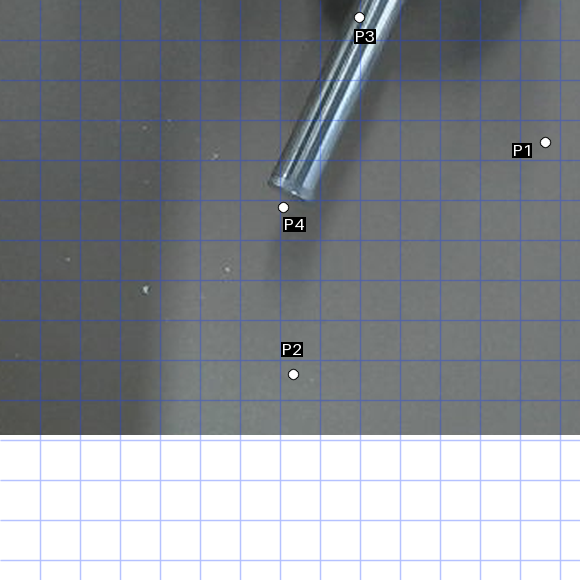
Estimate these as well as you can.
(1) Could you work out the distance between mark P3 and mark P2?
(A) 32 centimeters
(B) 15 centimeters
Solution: (B) 15 centimeters
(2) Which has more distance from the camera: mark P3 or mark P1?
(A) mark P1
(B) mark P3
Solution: (A) mark P1
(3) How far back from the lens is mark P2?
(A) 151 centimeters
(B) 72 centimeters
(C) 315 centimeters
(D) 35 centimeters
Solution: (D) 35 centimeters
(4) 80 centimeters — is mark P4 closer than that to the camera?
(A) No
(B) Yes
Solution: (B) Yes
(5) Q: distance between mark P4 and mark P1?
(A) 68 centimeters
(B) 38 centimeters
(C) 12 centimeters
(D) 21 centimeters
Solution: (C) 12 centimeters
